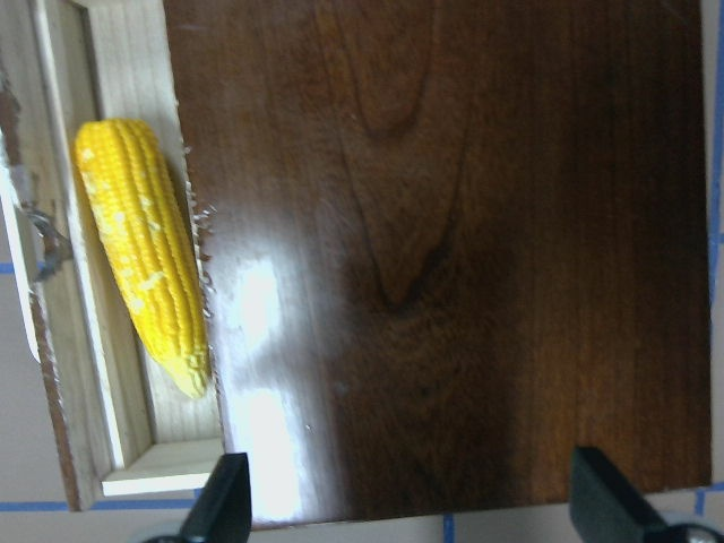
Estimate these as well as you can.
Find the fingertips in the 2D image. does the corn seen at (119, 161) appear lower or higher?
higher
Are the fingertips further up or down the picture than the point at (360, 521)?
up
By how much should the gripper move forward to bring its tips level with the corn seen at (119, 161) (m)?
approximately 0.153 m
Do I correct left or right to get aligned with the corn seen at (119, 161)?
left
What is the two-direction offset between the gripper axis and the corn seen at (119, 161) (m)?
left by 0.155 m; up by 0.105 m
